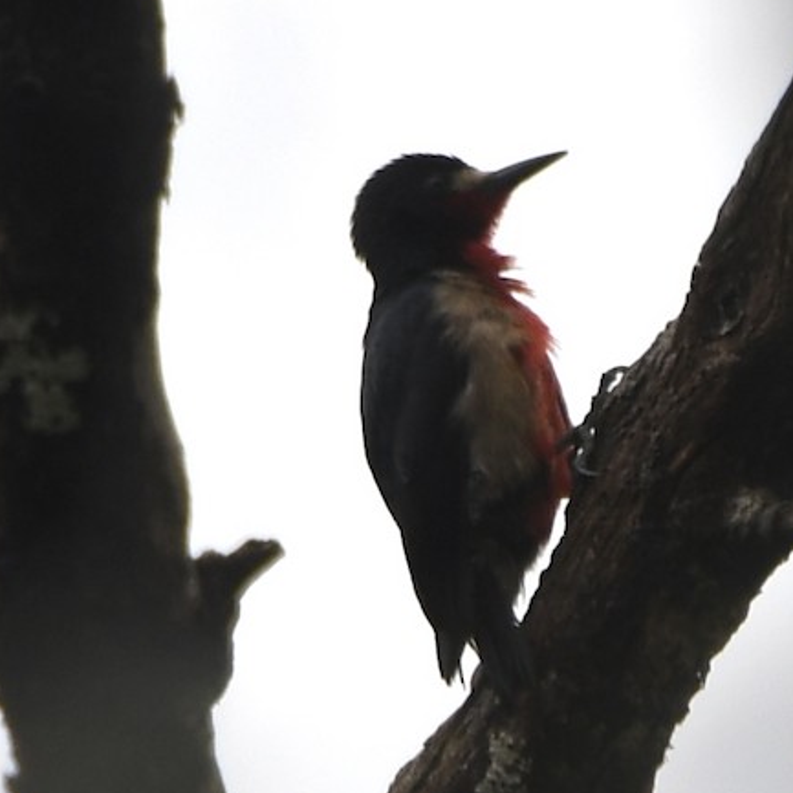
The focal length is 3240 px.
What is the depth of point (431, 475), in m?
1.101
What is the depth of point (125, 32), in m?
0.816
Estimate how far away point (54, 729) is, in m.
0.872
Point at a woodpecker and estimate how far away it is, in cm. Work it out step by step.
Position in the image: (458, 401)
Endpoints: (431, 156), (497, 687)
Size in the image = √((497 - 431)² + (687 - 156)²) = 535 px
True size ≈ 18.5 cm
Distance from the camera = focal length × true size / size in the image = 3240 × 18.5 / 535 = 112.0 cm
